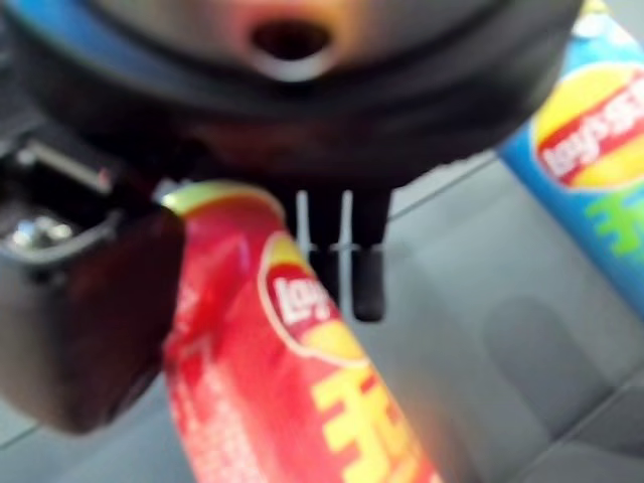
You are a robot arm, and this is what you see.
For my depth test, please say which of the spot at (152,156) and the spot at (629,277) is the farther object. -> spot at (629,277)
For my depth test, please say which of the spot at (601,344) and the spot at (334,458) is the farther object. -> spot at (601,344)
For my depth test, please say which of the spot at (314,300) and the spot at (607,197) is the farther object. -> spot at (607,197)
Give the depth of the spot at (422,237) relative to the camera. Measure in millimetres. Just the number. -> 277
